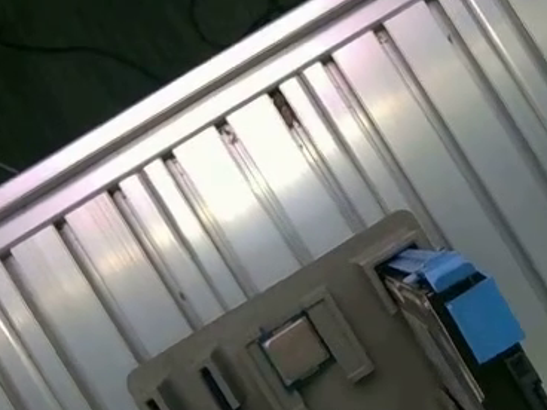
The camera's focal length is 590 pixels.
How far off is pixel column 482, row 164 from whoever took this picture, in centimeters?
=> Around 37 cm.
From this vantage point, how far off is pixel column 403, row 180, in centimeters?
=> Around 38 cm.
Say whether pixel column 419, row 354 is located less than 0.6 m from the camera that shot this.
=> Yes.
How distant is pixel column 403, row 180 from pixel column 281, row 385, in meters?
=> Around 0.15 m.
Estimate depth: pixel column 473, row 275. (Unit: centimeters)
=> Around 22 cm.
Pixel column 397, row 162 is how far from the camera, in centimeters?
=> Around 38 cm.
